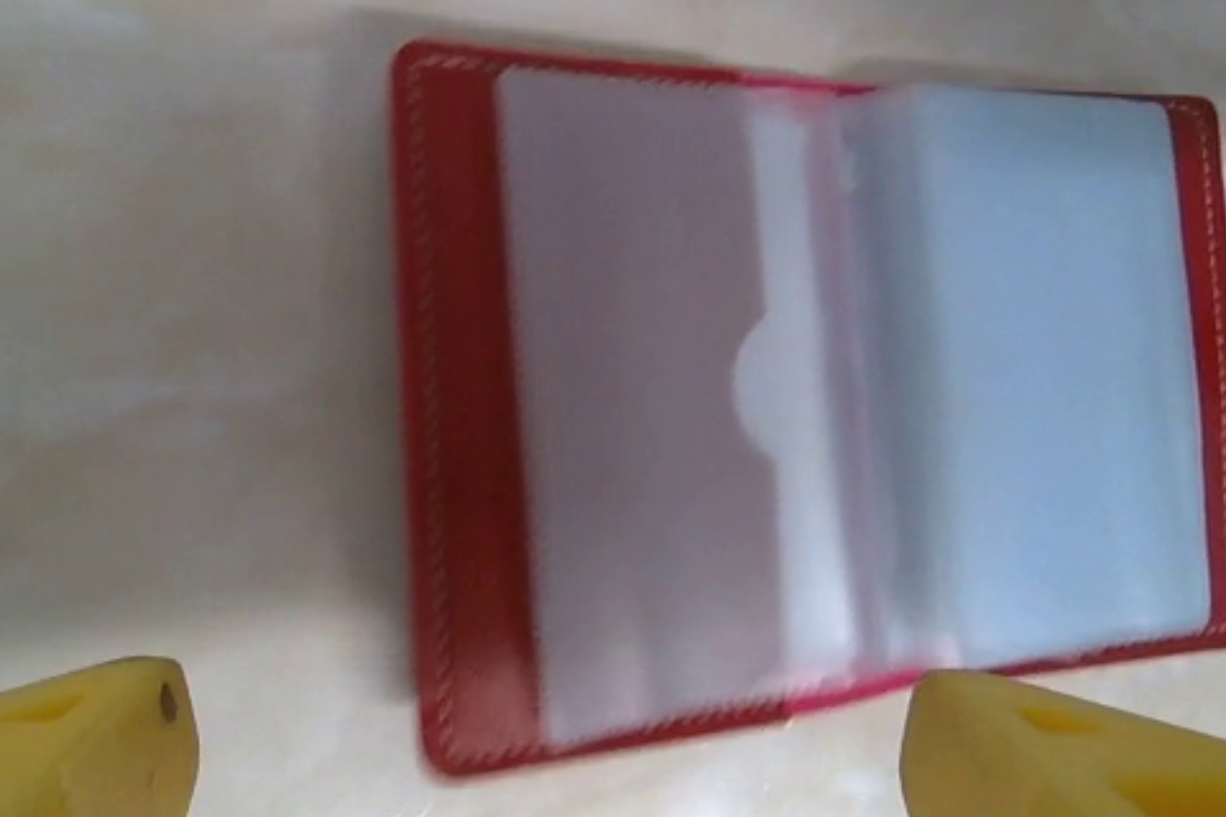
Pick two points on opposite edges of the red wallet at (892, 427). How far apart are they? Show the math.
Actual span ~ 9.9 cm
Edges: (877, 91), (904, 682)
Span in pixels = sqrt((904 - 877)**2 + (682 - 91)**2) = 592 px
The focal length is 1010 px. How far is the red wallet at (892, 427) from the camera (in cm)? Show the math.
Depth = focal length * actual span / span in pixels = 1010 * 9.9 / 592 = 16.9 cm
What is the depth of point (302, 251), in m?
0.151
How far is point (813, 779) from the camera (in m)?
0.167
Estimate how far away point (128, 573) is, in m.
0.142
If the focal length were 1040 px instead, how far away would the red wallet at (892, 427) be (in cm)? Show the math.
Depth = focal length * actual span / span in pixels = 1040 * 9.9 / 592 = 17.4 cm
